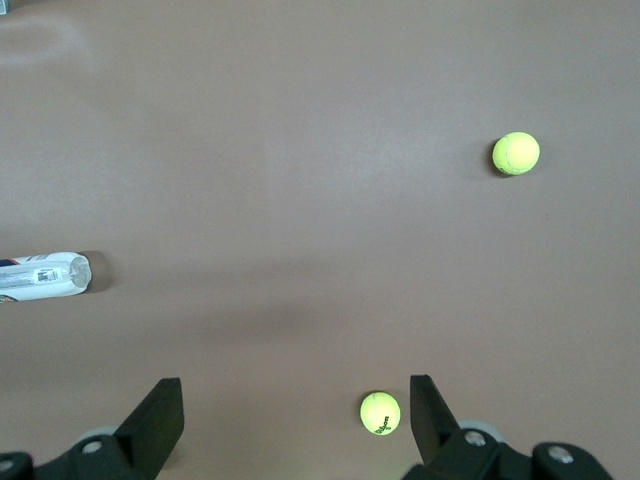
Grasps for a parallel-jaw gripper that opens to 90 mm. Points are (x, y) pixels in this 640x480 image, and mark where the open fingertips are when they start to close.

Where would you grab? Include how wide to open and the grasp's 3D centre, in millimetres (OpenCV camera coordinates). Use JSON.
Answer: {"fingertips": [[508, 128], [517, 180]], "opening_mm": 86, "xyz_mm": [309, -141, 624]}

